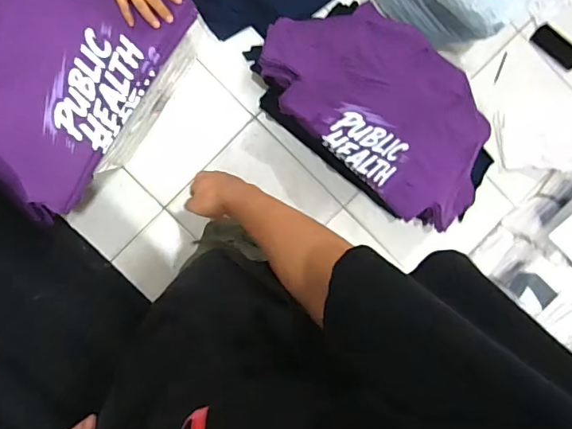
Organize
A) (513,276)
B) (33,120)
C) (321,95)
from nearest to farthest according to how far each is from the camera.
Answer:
(33,120) → (321,95) → (513,276)

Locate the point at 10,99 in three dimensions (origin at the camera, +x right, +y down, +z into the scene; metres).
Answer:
(-0.547, -0.228, 0.807)

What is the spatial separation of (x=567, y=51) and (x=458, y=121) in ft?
1.745

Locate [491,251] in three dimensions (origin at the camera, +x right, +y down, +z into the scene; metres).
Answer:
(0.581, 0.092, 1.403)

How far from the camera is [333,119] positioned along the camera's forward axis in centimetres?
115.6

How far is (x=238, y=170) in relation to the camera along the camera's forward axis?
135.8 centimetres

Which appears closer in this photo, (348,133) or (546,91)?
(348,133)

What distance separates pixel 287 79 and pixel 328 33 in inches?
6.07

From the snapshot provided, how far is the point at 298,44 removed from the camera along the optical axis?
3.658 ft

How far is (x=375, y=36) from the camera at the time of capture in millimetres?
1072

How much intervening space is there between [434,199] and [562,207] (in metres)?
0.397

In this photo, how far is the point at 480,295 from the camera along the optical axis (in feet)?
1.058

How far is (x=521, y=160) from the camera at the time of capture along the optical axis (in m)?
1.438

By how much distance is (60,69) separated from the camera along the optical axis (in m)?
0.818

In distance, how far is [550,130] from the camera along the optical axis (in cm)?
143.6

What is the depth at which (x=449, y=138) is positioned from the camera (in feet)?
3.853

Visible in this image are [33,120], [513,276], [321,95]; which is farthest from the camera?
[513,276]

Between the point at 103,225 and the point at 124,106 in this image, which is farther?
the point at 103,225

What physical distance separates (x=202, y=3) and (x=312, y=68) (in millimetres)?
411

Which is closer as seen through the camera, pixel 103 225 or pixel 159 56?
pixel 159 56

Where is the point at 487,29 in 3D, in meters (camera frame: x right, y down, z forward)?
(0.466, -0.440, 1.050)

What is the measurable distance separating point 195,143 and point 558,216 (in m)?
1.032

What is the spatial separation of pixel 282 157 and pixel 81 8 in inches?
28.02
